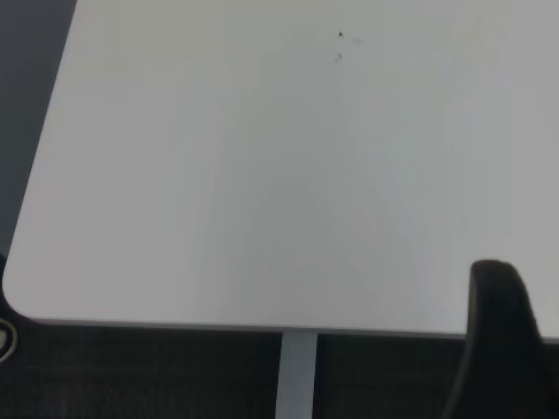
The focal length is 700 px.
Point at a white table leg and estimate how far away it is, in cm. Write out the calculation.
Location: (297, 373)
Endpoints: (279, 374), (315, 377)
Apparent size = √((315 - 279)² + (377 - 374)²) = 36 px
Actual size ≈ 6.5 cm
Distance = focal length · actual size / apparent size = 700 · 6.5 / 36 = 126.4 cm
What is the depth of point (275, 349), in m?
1.33
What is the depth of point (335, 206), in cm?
52.0
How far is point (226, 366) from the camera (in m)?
1.32
